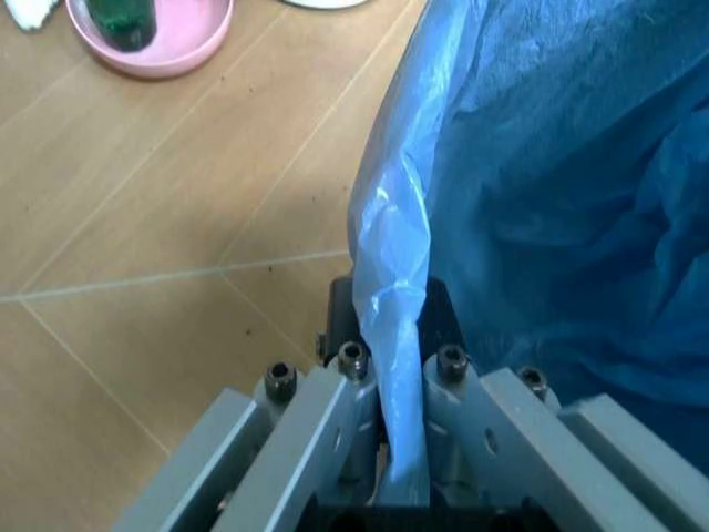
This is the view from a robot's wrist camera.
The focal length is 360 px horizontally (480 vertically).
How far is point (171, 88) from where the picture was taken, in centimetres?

It's 48.9 cm away.

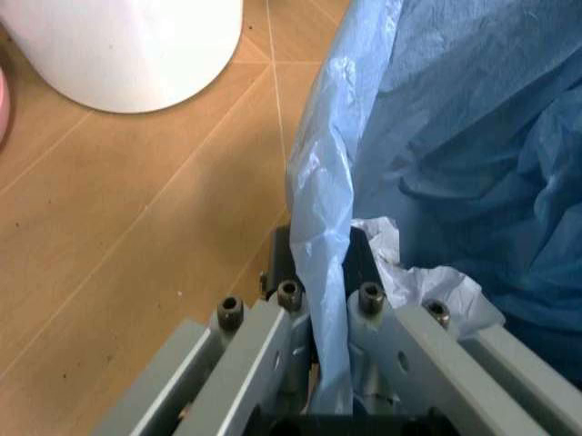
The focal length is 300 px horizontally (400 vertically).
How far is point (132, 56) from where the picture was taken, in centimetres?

It's 36.7 cm away.

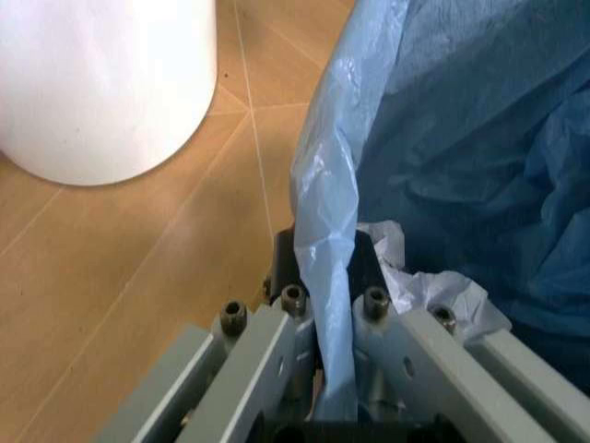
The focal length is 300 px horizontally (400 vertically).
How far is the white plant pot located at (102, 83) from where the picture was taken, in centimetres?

It's 31.0 cm away.

